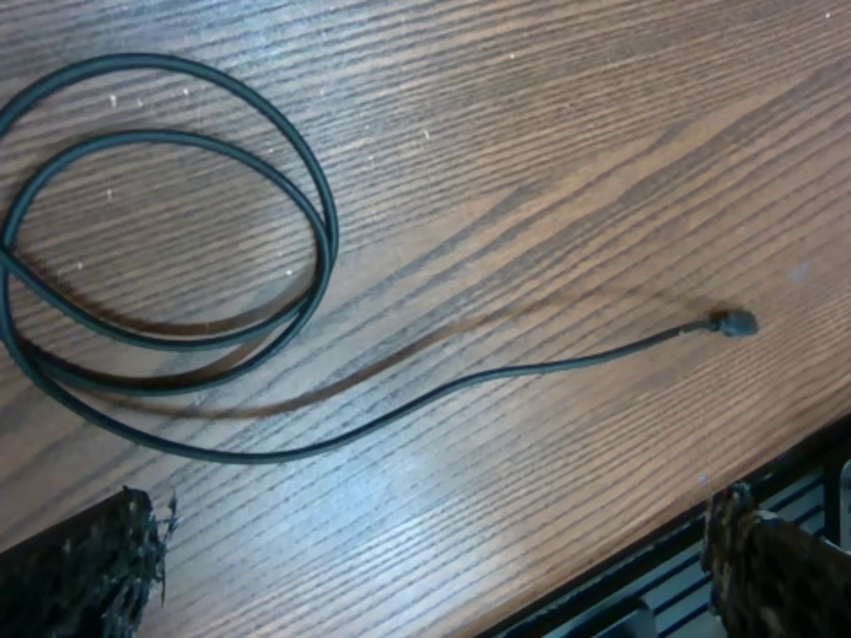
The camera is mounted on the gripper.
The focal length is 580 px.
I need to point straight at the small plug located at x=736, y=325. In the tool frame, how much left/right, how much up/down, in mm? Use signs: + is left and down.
[-144, 53]
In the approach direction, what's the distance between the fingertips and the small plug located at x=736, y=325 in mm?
179
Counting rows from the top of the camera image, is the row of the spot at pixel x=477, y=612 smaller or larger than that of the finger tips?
larger
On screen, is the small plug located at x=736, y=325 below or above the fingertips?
above
